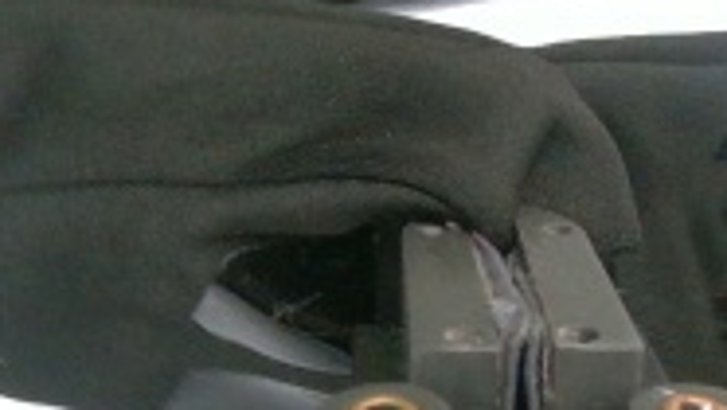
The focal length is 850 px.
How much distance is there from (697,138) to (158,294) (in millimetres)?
99

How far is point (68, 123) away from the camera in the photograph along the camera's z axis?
10.9cm

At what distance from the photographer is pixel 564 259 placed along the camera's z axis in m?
0.09

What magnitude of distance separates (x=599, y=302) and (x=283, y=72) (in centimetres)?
4.9

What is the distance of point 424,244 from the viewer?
0.321ft

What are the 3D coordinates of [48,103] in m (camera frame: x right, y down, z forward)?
(-0.039, -0.013, 0.109)

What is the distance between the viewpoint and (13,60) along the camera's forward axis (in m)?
0.11

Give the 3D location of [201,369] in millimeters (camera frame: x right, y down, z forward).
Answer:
(-23, 23, 120)

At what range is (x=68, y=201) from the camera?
0.11 m

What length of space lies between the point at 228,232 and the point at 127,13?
0.03 meters

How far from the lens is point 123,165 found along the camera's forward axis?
10.8 cm

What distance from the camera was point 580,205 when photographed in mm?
117

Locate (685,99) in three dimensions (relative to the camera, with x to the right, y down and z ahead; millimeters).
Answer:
(58, -19, 150)

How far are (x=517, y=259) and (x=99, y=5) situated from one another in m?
0.06

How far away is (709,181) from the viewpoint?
15.3 centimetres

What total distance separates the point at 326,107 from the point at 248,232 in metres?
0.02

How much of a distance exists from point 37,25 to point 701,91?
0.357ft

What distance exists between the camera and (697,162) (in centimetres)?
15.2
